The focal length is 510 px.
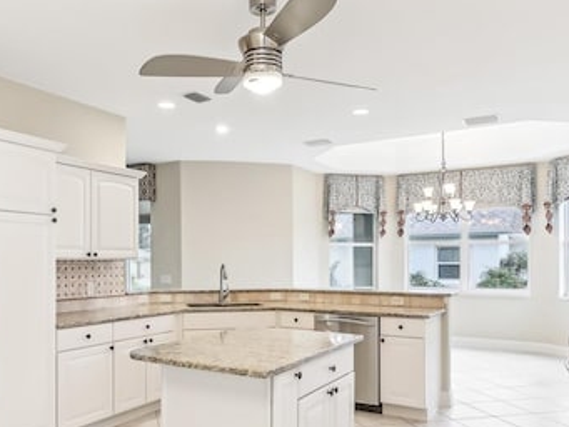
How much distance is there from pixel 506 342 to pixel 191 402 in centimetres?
626

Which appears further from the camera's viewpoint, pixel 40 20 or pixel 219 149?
pixel 219 149

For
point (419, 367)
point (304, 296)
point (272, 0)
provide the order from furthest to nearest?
point (304, 296), point (419, 367), point (272, 0)

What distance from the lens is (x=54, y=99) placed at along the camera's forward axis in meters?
4.19

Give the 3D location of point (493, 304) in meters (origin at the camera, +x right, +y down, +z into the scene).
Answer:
(2.97, 1.33, 7.50)

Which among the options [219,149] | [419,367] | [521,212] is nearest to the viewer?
[419,367]

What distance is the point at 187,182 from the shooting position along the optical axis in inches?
273

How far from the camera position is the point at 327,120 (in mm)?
5203

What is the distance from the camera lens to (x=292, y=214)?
24.2 ft

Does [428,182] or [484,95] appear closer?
[484,95]

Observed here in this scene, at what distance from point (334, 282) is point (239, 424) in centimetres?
627

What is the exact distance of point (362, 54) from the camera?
352 cm

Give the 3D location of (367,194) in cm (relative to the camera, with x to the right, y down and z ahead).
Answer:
(129, -28, 823)

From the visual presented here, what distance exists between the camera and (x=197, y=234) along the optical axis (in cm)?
689

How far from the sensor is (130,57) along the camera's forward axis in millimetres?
3457

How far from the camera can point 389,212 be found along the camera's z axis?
27.5 ft

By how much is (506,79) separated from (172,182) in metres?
4.35

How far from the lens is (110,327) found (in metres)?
3.76

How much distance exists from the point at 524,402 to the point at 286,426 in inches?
134

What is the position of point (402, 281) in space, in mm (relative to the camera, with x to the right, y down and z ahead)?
(1857, 1093, 8230)

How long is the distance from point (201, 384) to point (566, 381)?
4789 mm

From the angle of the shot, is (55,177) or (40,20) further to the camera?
(55,177)

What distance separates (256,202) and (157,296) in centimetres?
271
